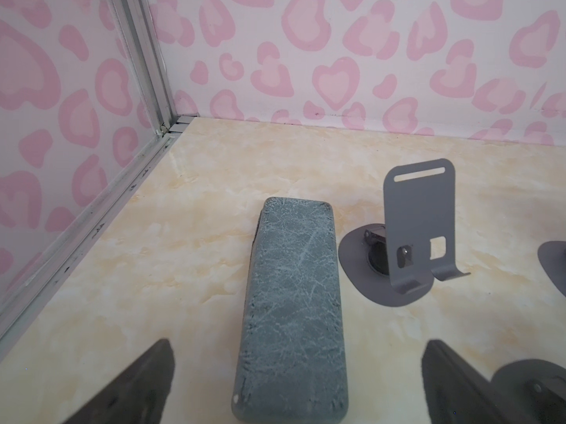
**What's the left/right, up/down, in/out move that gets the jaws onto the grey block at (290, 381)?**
To get to the grey block: 5 mm left, 64 mm down and 29 mm forward.

